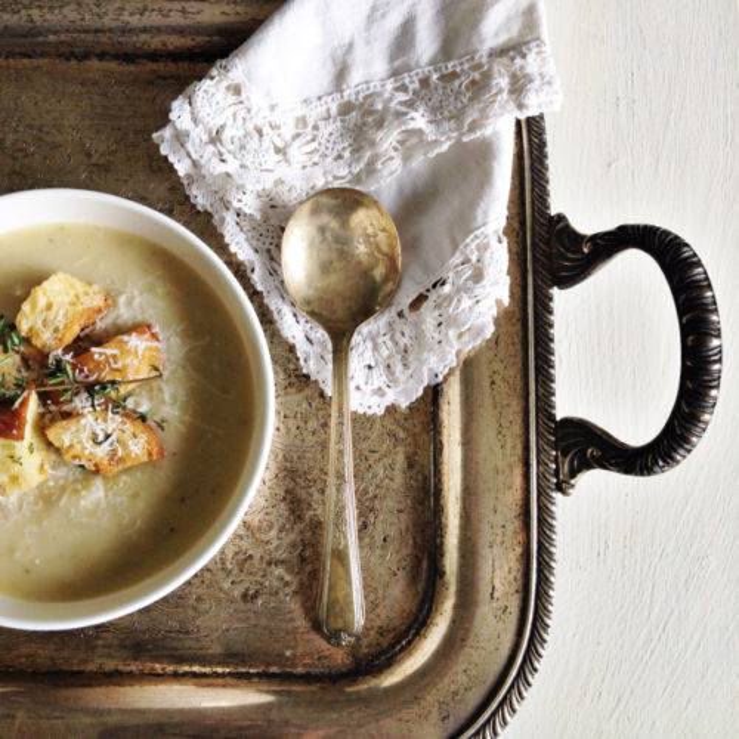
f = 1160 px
The image puts the spoon handle seen at (342, 519) at a depth of 424 mm.
The image puts the ornate tray handle seen at (693, 351) at a depth of 412 mm.
The image puts the silver spoon at a depth of 429 mm.
The image puts the toasted bread piece seen at (105, 441) at a depth of 388 mm.
